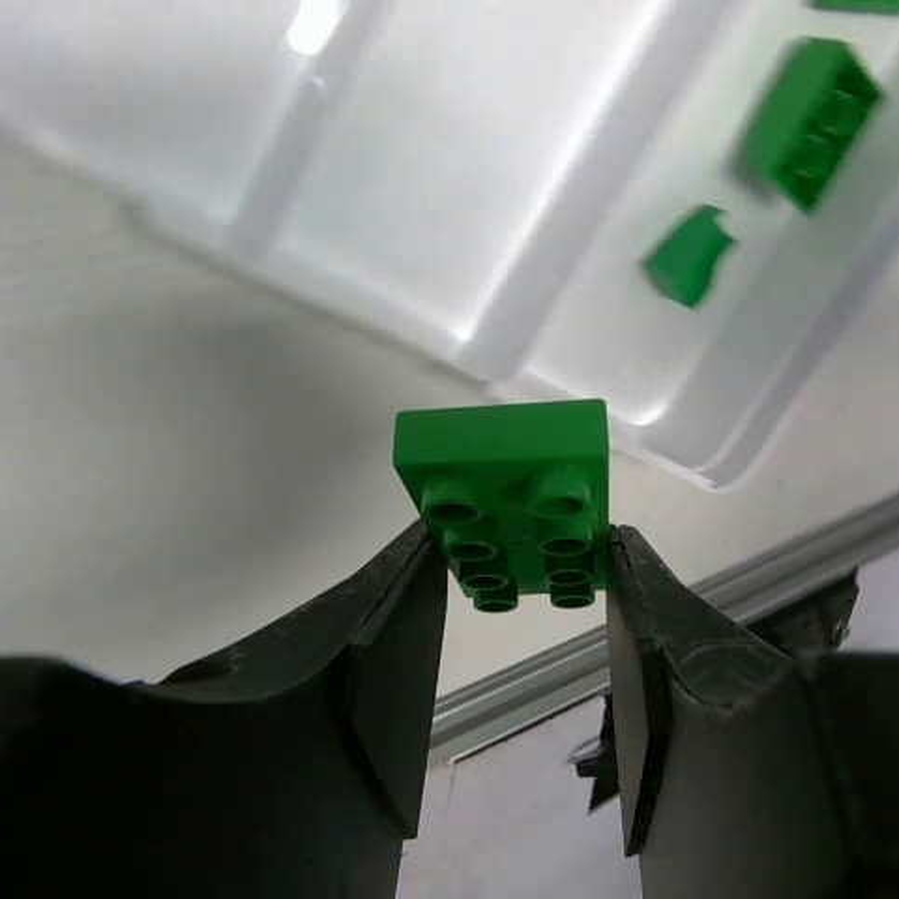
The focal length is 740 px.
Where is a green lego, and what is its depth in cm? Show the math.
Position in the image: (823, 98)
Edges: (770, 94), (852, 143)
Size in pixels = sqrt((852 - 770)^2 + (143 - 94)^2) = 96 px
Real size ≈ 3.4 cm
Depth = focal length * real size / size in pixels = 740 * 3.4 / 96 = 26.2 cm
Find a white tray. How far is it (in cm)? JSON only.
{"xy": [461, 173], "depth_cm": 21.4}
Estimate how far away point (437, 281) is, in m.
0.228
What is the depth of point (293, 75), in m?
0.180
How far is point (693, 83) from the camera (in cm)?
24.0
